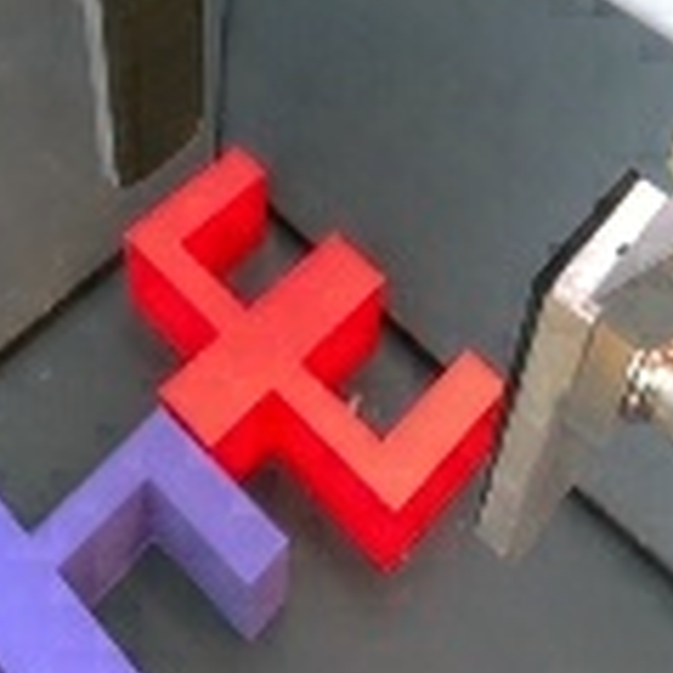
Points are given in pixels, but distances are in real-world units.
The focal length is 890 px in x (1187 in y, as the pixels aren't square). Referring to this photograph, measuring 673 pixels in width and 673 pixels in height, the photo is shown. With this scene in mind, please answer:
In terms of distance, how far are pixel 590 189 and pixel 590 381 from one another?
0.26 meters

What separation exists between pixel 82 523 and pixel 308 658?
0.09 m

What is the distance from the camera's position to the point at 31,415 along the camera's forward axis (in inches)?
14.41

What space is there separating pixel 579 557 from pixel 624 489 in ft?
0.09

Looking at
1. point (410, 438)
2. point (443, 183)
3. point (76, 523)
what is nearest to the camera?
point (76, 523)

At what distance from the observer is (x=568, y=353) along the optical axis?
126mm

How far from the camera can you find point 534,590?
34.1 cm

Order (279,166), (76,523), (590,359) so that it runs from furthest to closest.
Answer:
(279,166)
(76,523)
(590,359)

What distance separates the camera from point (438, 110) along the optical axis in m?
0.40

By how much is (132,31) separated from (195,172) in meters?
0.28

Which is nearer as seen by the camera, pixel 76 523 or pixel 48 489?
pixel 76 523

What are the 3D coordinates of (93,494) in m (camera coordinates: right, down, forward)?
(-0.088, 0.043, 0.311)

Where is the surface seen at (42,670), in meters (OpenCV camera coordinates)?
(-0.095, 0.081, 0.273)

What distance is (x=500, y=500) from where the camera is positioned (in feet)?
0.47

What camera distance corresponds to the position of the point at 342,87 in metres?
0.43

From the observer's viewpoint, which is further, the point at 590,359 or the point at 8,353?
the point at 8,353

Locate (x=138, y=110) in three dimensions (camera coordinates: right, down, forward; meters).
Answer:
(-0.038, -0.032, 0.172)

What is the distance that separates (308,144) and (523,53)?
0.10 m

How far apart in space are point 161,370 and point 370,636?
0.13m

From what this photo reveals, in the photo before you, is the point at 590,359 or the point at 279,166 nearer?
the point at 590,359

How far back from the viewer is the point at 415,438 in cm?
33.6

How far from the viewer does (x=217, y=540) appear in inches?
11.99

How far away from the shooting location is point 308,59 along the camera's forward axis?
0.43 meters
